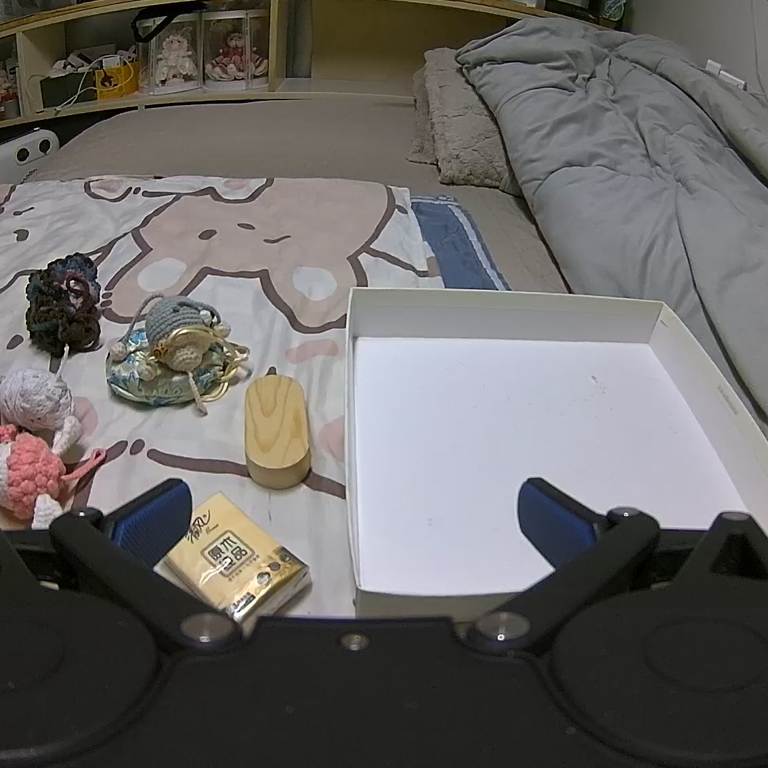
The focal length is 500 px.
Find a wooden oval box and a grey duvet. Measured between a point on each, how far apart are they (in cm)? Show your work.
Wooden oval box: at (275, 433), depth ≈ 33.7 cm
Grey duvet: at (687, 173), depth ≈ 53.8 cm
Difference in the image plane ≈ 58.1 cm
Depth difference = 53.8 - 33.7 = 20.1 cm
Distance = √(difference in the image plane² + depth difference²) = √(58.1² + 20.1²) = 61.5 cm
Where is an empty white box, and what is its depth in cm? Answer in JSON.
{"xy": [504, 308], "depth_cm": 43.6}
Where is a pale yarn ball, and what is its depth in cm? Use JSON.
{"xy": [34, 399], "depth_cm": 29.6}
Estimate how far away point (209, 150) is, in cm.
84.0
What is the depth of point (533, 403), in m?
0.389
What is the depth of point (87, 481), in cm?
30.5
